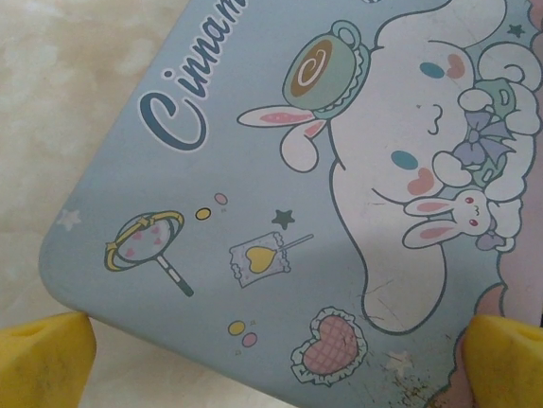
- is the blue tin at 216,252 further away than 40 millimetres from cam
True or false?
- true
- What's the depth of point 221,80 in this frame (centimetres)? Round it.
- 12 centimetres
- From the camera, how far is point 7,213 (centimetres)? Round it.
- 17 centimetres
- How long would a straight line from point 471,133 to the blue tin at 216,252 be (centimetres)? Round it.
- 8 centimetres
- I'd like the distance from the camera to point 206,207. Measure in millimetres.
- 104 millimetres
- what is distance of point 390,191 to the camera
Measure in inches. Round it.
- 4 inches
